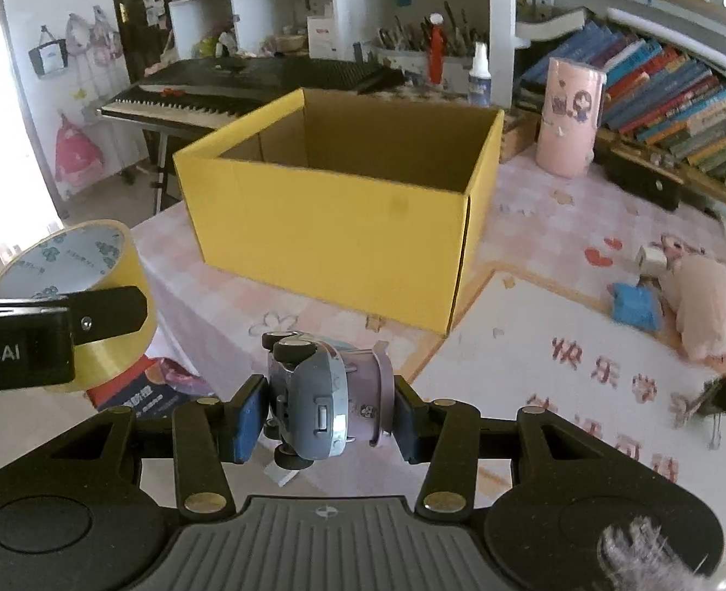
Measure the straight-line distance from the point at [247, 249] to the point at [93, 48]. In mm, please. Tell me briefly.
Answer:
roughly 2461 mm
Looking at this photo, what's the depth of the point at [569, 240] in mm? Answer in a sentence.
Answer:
The point at [569, 240] sits about 403 mm away.
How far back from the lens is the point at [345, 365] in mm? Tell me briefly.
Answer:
Maybe 119 mm.
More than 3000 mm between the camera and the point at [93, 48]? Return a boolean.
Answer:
False
